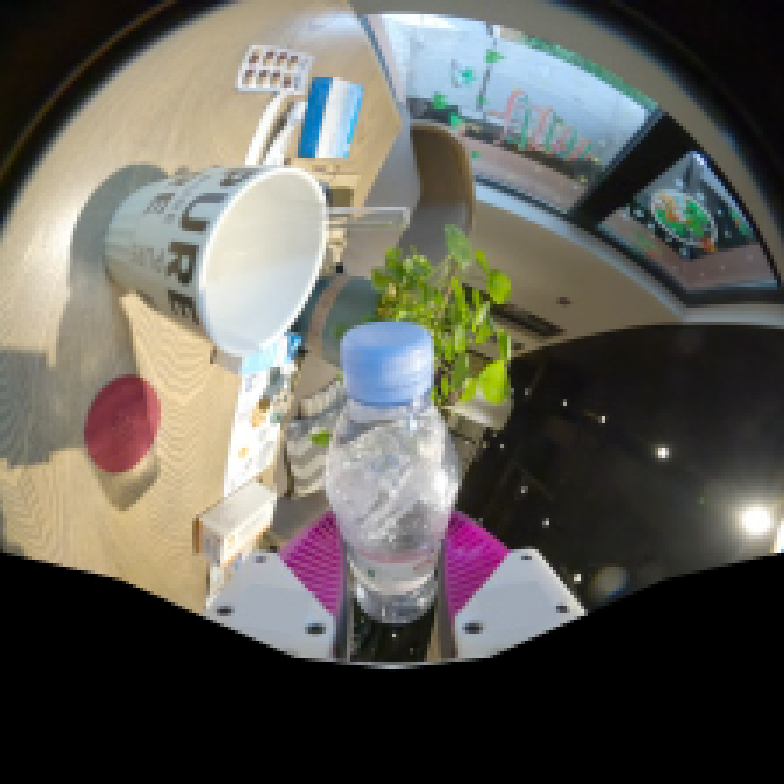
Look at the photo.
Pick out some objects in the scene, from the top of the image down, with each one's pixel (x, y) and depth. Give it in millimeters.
1. brown chair: [446, 176]; 1043 mm
2. white bucket: [194, 306]; 89 mm
3. gray chevron pillow: [306, 460]; 1199 mm
4. small white box: [222, 533]; 325 mm

